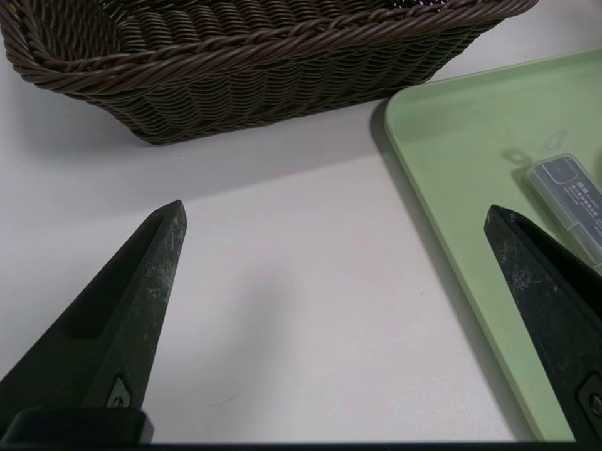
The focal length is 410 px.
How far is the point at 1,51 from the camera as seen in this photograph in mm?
334

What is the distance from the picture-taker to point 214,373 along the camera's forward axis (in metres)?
0.224

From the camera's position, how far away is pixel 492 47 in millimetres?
352

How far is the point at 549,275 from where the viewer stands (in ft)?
0.290

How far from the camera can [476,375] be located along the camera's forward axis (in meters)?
0.227

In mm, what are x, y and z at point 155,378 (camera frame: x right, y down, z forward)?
(-81, 84, 222)

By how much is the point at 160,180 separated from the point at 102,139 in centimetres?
5.9

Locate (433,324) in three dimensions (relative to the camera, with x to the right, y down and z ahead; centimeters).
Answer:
(7.9, 5.9, 24.0)

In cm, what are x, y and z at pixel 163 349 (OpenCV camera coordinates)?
(-7.8, 7.1, 22.9)

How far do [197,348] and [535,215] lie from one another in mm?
235

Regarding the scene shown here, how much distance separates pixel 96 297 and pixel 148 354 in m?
0.019

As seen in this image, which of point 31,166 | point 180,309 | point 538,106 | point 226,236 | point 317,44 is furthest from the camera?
point 538,106

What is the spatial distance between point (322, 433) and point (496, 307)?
126 mm

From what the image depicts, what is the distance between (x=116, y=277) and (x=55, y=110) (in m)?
0.283

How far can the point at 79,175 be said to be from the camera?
281 mm

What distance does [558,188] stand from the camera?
0.870 ft

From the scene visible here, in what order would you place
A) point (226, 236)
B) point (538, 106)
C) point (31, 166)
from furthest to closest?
1. point (538, 106)
2. point (31, 166)
3. point (226, 236)

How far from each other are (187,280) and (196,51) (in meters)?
0.131

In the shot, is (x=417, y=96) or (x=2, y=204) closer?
(x=2, y=204)

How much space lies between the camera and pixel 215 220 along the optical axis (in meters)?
0.267

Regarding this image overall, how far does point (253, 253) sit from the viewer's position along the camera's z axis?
25.7 cm

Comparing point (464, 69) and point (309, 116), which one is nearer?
point (309, 116)

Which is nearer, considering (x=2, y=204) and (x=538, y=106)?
(x=2, y=204)
